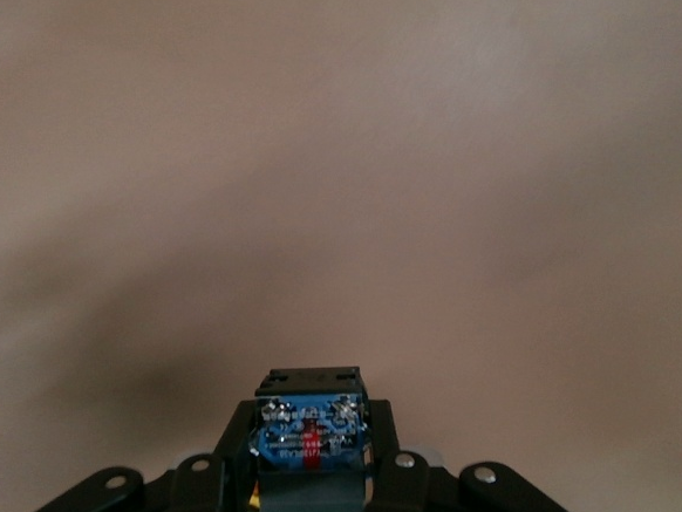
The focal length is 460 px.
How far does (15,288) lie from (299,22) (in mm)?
363

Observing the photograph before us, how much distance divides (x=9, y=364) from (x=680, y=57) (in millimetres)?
694

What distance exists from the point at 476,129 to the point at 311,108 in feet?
0.49

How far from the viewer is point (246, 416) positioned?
0.479 feet

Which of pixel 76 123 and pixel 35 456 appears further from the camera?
pixel 35 456

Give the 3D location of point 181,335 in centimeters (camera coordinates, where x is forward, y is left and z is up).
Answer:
(44.2, 15.6, -7.8)

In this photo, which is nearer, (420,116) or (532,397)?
(420,116)

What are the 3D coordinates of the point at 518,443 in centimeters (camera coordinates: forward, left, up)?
(47.0, -18.6, -19.7)

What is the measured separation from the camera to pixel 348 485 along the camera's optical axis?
0.464ft

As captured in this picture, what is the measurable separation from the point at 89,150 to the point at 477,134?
0.35 m

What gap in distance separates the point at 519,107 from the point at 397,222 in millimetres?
151

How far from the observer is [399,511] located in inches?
3.57

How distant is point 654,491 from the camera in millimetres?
483

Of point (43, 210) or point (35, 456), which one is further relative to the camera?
point (35, 456)

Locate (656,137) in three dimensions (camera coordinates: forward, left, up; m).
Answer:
(0.415, -0.293, 0.110)

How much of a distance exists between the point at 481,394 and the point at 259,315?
23.7 centimetres

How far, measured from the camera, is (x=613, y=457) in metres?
0.47

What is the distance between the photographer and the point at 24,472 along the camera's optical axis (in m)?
0.47

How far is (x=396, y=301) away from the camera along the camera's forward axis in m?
0.44

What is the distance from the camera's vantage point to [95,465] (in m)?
0.47

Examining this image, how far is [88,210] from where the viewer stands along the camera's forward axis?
1.374 ft
